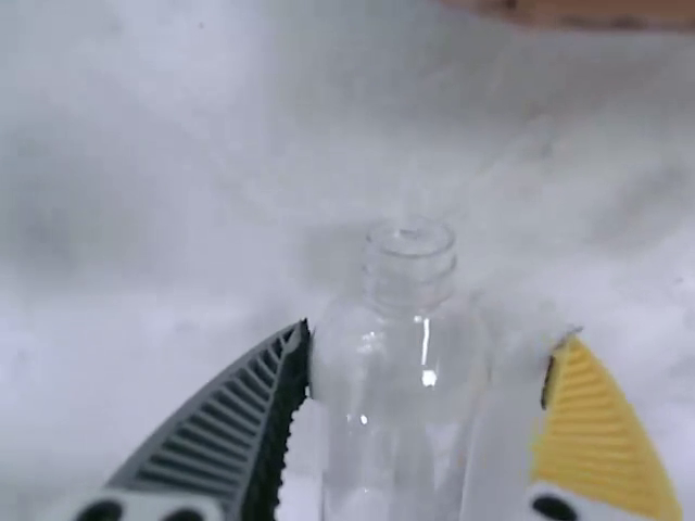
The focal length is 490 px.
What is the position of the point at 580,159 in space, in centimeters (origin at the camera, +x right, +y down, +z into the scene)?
(5.3, -2.4, 11.3)

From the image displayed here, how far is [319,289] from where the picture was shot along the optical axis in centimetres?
13.1

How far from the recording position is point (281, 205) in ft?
0.394

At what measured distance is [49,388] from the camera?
14.9cm

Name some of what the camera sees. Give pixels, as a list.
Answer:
- uncapped clear bottle [396, 359]

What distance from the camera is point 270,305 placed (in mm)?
134

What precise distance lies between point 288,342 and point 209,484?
4.5 cm

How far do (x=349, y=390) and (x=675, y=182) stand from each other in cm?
9.4

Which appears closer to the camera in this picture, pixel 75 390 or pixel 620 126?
pixel 620 126

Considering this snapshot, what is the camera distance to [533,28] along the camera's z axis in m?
0.101

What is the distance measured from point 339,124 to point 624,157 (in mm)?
66

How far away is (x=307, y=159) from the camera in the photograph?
115 mm

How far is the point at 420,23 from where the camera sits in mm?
101

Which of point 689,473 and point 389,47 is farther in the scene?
point 689,473

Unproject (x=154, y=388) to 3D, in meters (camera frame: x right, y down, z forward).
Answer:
(-0.058, 0.037, 0.148)

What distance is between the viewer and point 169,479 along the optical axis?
8.0 centimetres

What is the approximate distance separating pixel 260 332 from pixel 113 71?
0.073 metres
